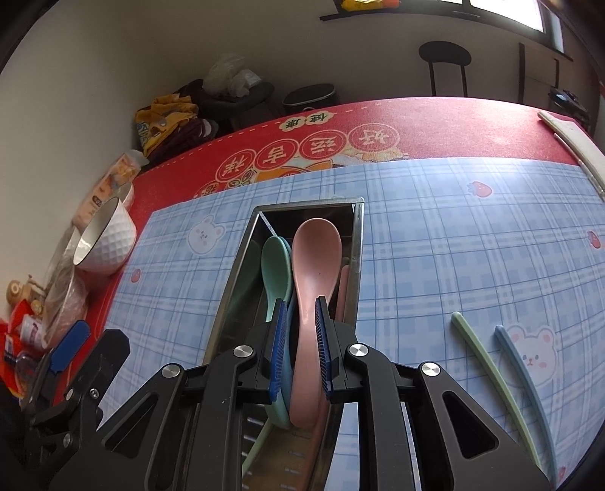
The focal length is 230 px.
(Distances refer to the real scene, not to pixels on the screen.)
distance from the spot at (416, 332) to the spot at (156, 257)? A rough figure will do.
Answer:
32 cm
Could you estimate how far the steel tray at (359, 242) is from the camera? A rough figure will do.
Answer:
15 cm
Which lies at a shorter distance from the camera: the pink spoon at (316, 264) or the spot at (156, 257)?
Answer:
The pink spoon at (316, 264)
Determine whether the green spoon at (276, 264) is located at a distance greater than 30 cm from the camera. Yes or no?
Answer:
No
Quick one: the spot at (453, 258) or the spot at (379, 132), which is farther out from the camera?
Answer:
The spot at (379, 132)
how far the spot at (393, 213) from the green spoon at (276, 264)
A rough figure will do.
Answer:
12 cm
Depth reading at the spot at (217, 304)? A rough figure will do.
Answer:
21 cm
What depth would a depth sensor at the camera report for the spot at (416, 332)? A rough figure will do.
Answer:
14 cm
